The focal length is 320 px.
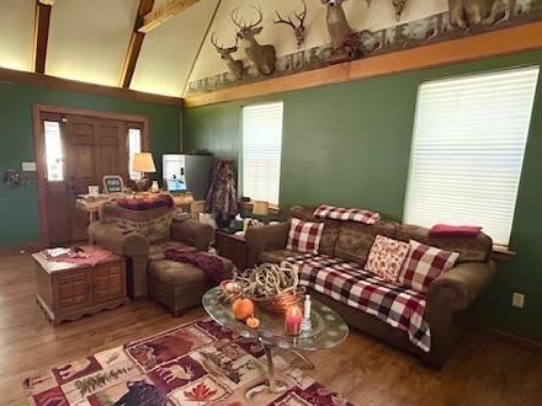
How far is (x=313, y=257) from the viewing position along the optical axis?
3377mm

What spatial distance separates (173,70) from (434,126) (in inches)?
173

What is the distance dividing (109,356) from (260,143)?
3.45 m

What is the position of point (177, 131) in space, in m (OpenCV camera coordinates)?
(-1.85, -1.39, 6.23)

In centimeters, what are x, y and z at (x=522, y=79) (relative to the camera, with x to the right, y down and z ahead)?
(198, -97, 271)

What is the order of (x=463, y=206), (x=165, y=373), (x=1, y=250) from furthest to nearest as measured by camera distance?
(x=1, y=250)
(x=463, y=206)
(x=165, y=373)

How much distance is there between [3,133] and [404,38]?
5.21 m

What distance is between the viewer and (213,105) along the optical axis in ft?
18.2

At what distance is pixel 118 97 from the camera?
17.7 feet

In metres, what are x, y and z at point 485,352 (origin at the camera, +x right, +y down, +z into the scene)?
(1.70, 1.20, 2.61)

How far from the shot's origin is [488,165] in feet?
9.50

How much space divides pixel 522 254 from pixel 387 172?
134 centimetres

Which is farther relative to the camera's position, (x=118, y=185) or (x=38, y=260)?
(x=118, y=185)

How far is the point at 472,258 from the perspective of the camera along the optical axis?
105 inches

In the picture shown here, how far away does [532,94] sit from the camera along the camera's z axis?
267 centimetres

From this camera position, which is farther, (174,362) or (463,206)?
(463,206)

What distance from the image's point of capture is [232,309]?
6.59ft

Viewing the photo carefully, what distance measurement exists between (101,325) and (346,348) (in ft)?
6.77

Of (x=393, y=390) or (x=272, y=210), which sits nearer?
(x=393, y=390)

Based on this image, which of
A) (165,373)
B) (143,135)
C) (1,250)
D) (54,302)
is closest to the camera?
(165,373)

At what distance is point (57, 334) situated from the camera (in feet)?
8.06

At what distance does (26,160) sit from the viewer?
15.0 ft

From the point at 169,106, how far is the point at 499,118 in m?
5.13
